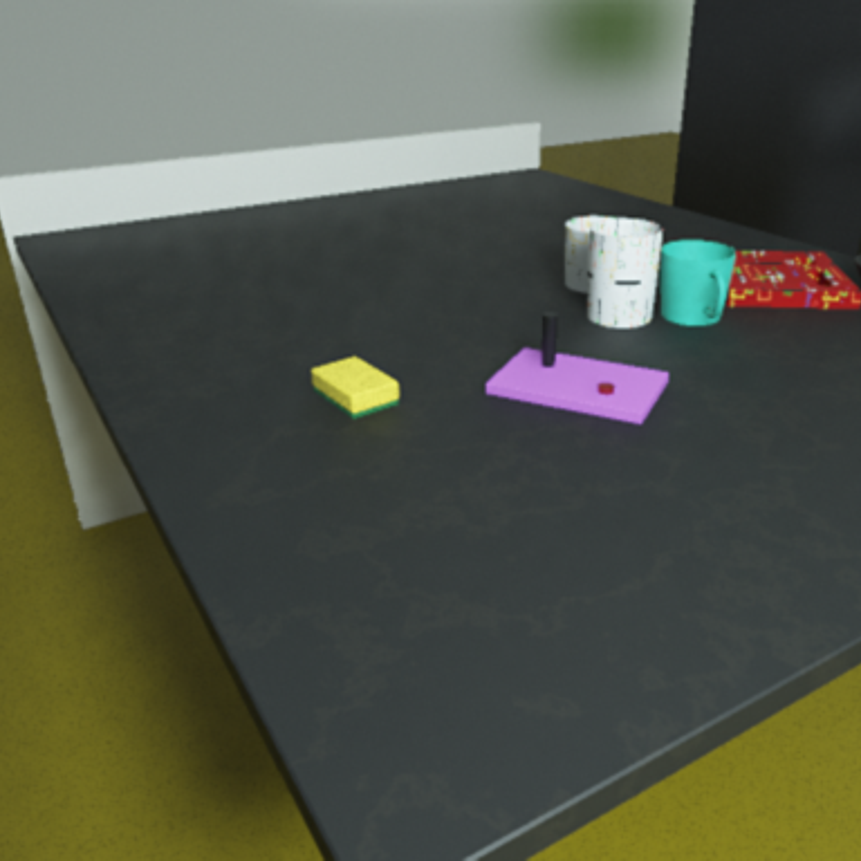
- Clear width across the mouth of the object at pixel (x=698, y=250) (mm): 95 millimeters
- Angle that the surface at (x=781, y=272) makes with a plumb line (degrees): 89 degrees
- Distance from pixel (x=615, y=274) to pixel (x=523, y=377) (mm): 239 millimeters
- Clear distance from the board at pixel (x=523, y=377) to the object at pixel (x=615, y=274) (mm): 147 millimeters
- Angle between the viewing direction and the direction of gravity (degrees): 62 degrees
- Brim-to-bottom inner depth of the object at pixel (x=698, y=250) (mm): 88 millimeters
